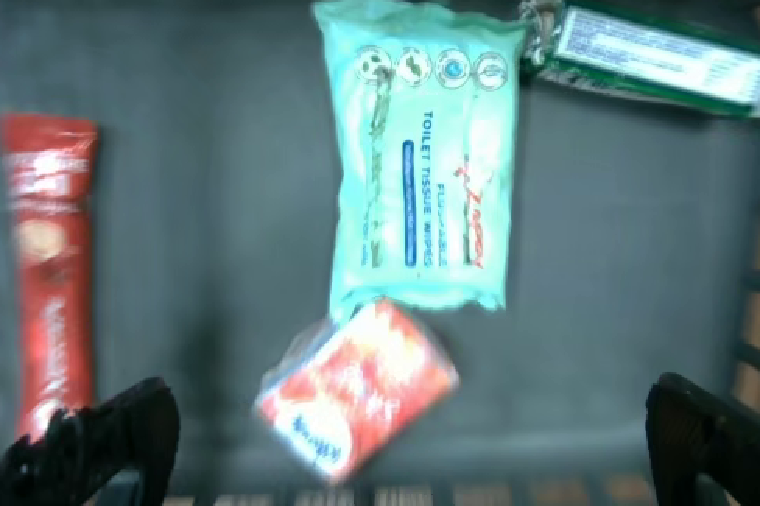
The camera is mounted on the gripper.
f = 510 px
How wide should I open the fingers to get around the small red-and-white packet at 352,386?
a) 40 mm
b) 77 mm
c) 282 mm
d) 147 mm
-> b
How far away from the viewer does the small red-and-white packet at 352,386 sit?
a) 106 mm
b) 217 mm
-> b
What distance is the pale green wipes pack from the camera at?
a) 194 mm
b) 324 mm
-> a
